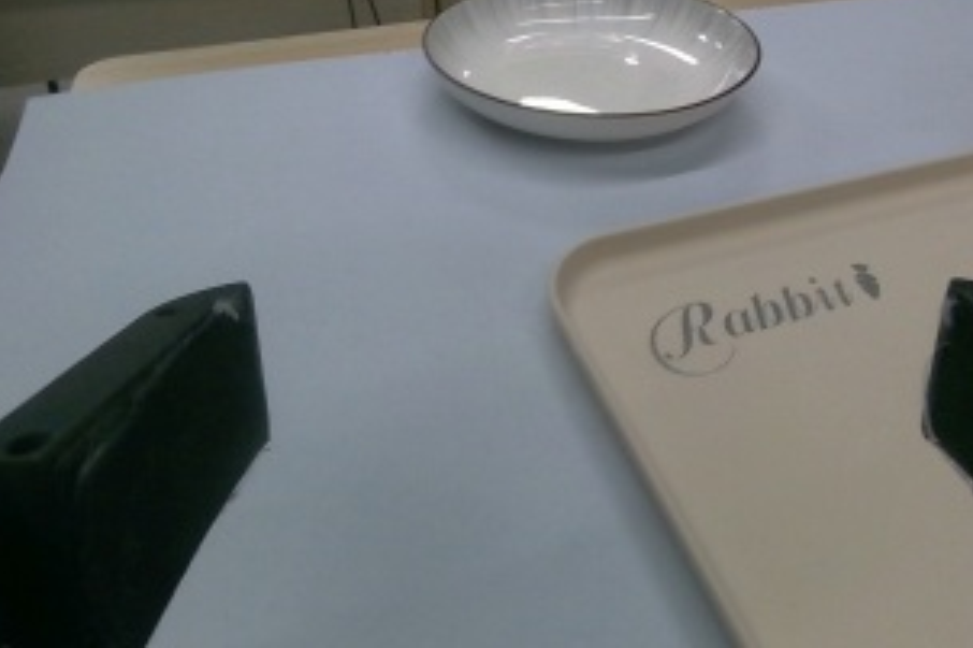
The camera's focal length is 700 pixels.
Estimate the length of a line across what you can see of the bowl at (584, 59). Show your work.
Actual span ~ 17.3 cm
Edge pixels: (430, 61), (758, 61)
Apparent span = 758 - 430 = 328 px
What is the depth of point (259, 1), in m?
1.366
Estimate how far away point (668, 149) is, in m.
0.353
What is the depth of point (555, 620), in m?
0.179
